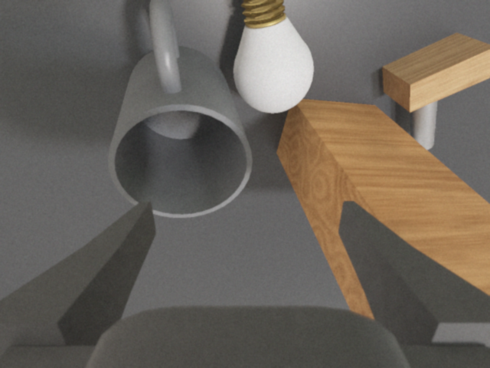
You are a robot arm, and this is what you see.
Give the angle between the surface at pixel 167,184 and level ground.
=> 90 degrees
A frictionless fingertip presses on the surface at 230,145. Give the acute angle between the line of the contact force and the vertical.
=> 90 degrees
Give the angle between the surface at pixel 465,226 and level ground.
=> 90 degrees
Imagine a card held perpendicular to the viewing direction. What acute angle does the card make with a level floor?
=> 42 degrees
